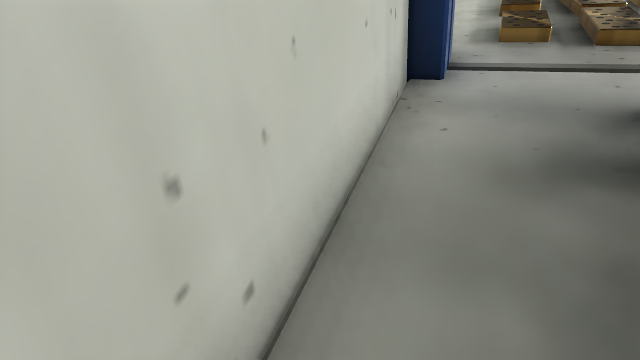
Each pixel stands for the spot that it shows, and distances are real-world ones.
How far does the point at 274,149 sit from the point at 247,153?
0.056ft

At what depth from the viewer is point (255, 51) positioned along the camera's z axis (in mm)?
113

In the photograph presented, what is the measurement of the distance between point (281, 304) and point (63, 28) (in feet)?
0.372

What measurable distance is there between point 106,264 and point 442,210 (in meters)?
0.157

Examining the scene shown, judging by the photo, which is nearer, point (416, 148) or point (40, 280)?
point (40, 280)

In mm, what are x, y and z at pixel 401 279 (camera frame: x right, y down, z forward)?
(31, 38, 160)

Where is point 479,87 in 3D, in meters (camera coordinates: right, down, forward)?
(0.130, -0.075, 0.337)

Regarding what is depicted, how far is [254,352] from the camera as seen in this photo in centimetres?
13.2

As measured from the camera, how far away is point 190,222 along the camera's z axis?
0.093 meters

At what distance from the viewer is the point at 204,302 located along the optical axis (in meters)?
0.102

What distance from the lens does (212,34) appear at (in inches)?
3.70

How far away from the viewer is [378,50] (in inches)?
9.94

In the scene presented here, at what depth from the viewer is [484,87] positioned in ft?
1.104

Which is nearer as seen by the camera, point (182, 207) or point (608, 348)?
point (182, 207)

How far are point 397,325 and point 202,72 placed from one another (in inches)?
4.06

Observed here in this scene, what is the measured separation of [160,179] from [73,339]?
0.031 m

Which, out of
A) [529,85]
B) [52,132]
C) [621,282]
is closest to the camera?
[52,132]

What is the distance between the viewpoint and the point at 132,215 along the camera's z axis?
77mm

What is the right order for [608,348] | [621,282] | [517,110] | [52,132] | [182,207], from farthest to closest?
[517,110], [621,282], [608,348], [182,207], [52,132]

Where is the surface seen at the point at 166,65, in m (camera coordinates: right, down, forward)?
(-0.030, -0.022, 0.081)

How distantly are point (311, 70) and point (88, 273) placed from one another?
4.21 inches

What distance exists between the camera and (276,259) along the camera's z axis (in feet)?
0.461

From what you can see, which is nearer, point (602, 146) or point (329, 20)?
point (329, 20)
